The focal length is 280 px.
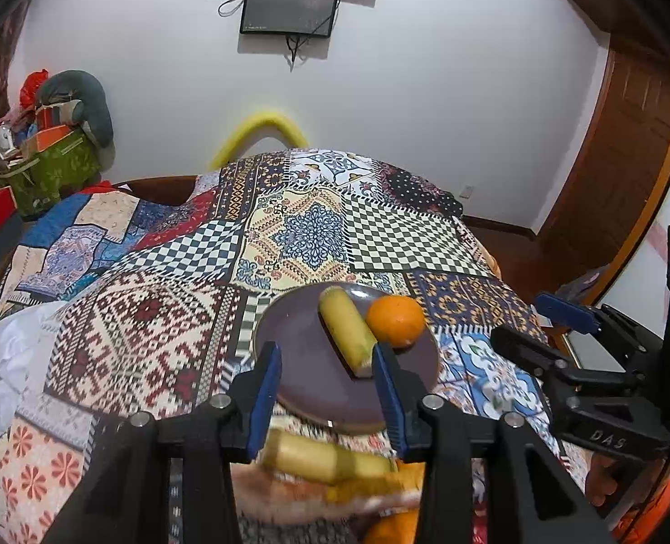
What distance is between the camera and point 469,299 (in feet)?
1.257

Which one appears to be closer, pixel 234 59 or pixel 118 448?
pixel 118 448

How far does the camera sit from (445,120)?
50.51 inches

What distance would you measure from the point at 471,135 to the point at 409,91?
0.476 metres

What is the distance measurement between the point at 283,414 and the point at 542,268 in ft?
7.090

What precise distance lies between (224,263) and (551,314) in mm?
390

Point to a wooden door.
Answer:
(613, 167)

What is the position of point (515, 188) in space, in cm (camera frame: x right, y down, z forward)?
(130.3, -61.0, 164.1)

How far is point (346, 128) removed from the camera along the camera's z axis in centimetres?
128.3

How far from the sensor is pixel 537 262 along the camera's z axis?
5.576 ft

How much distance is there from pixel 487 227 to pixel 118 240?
7.113 ft

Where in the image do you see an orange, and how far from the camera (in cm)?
(396, 320), 27.4 cm

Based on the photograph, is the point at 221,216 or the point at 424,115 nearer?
the point at 221,216

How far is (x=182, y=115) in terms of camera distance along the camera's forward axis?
1.067 metres

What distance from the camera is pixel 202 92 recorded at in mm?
1016

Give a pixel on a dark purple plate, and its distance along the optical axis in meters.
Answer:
[295, 349], 0.270 meters

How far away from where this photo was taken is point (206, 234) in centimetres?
42.4

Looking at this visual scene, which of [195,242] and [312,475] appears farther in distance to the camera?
[195,242]

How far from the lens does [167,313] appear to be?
261mm

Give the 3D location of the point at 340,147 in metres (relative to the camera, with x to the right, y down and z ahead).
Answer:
(0.029, -0.650, 1.354)

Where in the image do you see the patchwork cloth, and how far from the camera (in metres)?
(314,231), 0.435 metres
